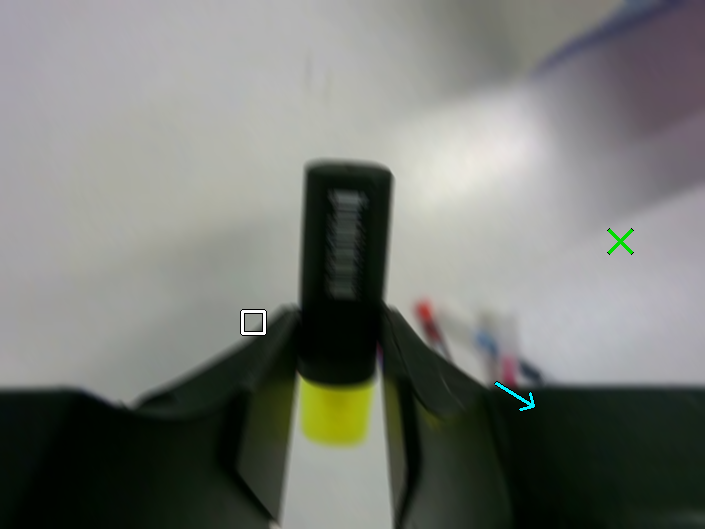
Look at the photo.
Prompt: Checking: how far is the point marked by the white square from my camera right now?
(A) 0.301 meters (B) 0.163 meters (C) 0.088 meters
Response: A

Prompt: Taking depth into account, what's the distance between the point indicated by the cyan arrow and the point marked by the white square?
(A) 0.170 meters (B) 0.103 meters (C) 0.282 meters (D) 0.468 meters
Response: C

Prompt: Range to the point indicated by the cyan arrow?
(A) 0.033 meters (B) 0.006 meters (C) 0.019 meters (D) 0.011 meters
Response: A

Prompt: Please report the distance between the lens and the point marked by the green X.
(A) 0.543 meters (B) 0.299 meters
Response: B

